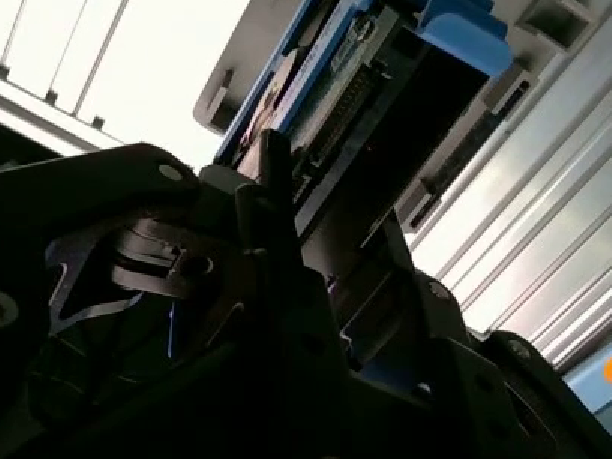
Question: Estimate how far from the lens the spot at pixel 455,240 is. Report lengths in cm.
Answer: 52.3cm

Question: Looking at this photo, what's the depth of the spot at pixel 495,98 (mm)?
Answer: 437mm

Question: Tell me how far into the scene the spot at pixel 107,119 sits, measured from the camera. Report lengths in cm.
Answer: 46.2cm

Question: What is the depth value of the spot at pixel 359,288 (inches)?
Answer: 5.4in

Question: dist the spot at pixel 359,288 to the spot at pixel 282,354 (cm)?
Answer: 5.8cm

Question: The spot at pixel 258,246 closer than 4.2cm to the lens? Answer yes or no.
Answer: no

